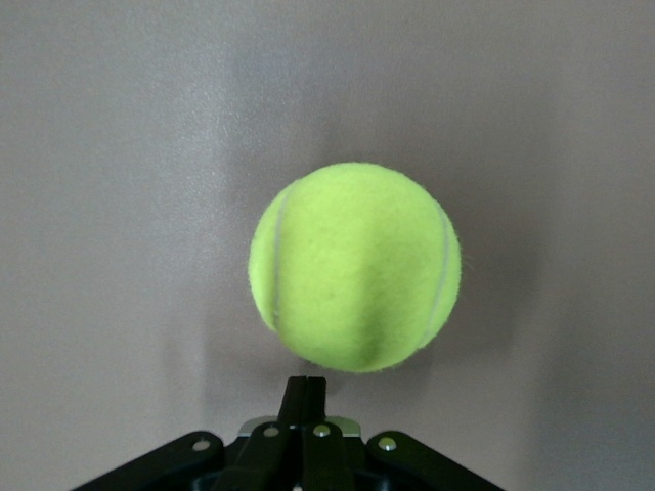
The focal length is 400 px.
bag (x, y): not visible
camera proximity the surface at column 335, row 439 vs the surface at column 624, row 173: the surface at column 335, row 439
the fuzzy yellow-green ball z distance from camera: 4 inches
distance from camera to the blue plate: no blue plate in this image
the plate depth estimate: not found
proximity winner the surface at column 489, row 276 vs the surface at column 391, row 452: the surface at column 391, row 452
